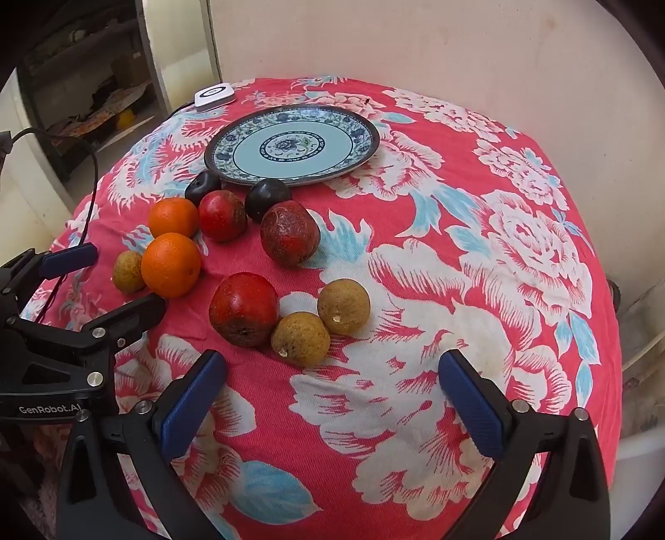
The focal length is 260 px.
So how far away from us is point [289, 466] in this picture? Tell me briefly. Point [289, 466] lies at roughly 8.7 cm from the camera.
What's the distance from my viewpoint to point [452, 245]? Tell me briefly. The photo places point [452, 245] at a depth of 14.7 cm.
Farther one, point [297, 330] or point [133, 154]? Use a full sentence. Of the two, point [297, 330] and point [133, 154], the farther is point [133, 154].
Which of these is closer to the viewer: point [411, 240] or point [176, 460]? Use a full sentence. Between point [411, 240] and point [176, 460], the one closer to the camera is point [176, 460].
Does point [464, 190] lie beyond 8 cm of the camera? yes
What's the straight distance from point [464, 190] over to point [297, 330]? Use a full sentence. A string stretched from point [464, 190] to point [297, 330] would measure 17.1 cm.
